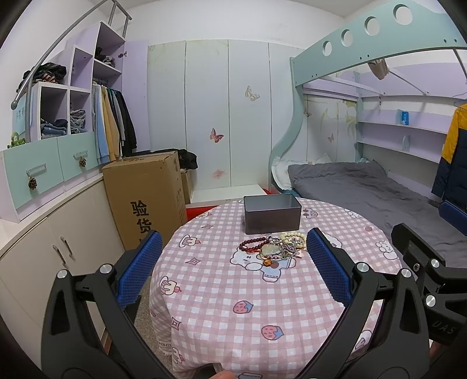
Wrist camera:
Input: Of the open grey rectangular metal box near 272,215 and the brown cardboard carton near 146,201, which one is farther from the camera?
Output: Of the brown cardboard carton near 146,201 and the open grey rectangular metal box near 272,215, the one farther from the camera is the brown cardboard carton.
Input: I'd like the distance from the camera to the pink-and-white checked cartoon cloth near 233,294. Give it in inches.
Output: The pink-and-white checked cartoon cloth near 233,294 has a depth from the camera of 10.2 in.
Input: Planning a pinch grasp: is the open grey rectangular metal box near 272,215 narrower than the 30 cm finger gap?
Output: yes
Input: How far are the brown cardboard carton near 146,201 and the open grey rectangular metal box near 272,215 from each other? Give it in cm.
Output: distance from the brown cardboard carton near 146,201 to the open grey rectangular metal box near 272,215 is roughly 79.0 cm
